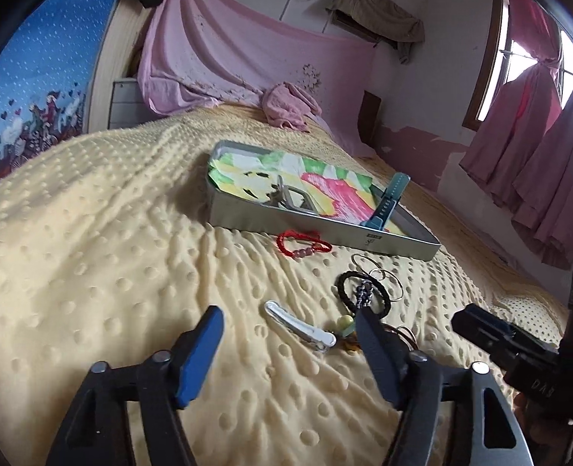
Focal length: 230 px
When the spot at pixel column 163, row 338 and the spot at pixel column 467, row 211 are compared by camera distance, the farther is the spot at pixel column 467, row 211.
Along the camera's viewing axis, the spot at pixel column 293, row 294 is 175 mm out.
Between the spot at pixel column 390, row 119 and the spot at pixel column 109, row 216, the one that comes first in depth is the spot at pixel column 109, row 216.
The spot at pixel column 293, row 294 lies at a distance from the spot at pixel column 467, row 211 of about 1235 mm.
